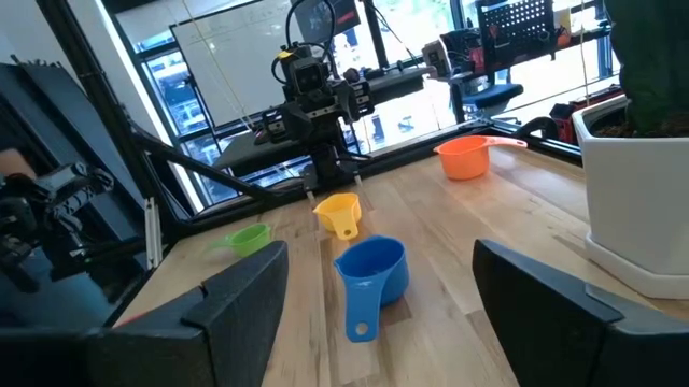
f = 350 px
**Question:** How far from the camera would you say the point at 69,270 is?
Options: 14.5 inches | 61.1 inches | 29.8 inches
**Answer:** 29.8 inches

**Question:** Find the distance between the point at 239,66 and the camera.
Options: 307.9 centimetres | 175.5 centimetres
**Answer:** 307.9 centimetres

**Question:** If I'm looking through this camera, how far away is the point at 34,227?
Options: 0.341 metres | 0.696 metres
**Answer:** 0.696 metres

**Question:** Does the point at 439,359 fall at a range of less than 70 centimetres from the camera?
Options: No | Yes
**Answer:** Yes

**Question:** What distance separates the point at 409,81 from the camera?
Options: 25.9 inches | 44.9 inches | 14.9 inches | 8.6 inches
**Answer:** 44.9 inches

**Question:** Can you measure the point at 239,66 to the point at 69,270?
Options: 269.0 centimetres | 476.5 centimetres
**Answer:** 269.0 centimetres

